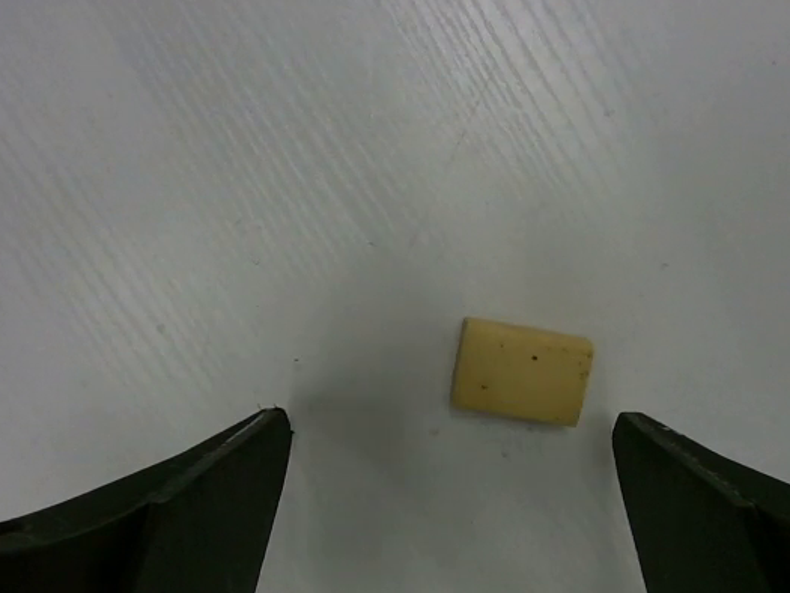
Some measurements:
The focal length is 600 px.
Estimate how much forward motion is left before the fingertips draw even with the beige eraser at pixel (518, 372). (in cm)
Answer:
0.6cm
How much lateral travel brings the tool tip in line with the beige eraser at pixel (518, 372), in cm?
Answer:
1.7cm to the right
